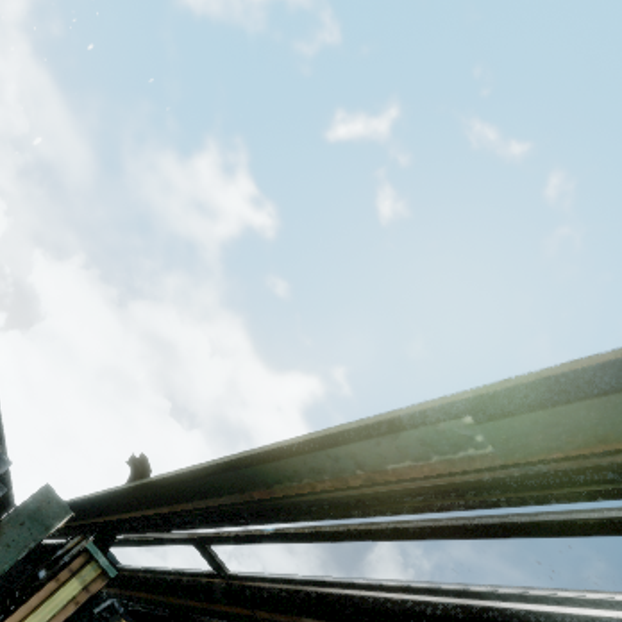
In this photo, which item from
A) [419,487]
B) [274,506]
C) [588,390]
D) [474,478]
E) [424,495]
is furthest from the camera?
[274,506]

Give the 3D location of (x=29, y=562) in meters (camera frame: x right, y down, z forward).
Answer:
(-4.75, 4.25, 9.13)

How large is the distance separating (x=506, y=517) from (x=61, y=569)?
1.50m

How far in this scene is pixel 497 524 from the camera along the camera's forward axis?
2084 millimetres

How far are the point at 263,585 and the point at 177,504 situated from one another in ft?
8.91

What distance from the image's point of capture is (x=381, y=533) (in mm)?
2561

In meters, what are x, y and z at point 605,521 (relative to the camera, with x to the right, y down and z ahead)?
(0.93, 0.67, 1.79)

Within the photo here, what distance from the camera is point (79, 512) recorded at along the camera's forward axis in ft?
6.40

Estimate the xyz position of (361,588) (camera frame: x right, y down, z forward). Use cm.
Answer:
(27, 149, 294)

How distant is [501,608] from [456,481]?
74.2 inches

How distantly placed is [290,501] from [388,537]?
159 cm

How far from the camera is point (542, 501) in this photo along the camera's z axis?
1.18m

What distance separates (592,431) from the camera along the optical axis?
589 mm

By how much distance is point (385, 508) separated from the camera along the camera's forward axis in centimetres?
135

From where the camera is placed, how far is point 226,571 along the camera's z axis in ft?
13.1

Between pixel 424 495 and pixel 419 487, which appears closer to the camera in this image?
pixel 419 487

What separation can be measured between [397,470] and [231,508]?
658 mm

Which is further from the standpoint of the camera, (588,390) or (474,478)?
(474,478)

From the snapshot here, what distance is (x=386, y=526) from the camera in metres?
2.41

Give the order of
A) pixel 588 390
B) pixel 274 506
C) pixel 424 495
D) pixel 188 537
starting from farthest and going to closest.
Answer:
pixel 188 537 → pixel 274 506 → pixel 424 495 → pixel 588 390

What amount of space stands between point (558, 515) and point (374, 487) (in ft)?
4.01

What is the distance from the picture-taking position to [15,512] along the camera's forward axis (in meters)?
1.90

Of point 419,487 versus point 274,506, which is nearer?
point 419,487
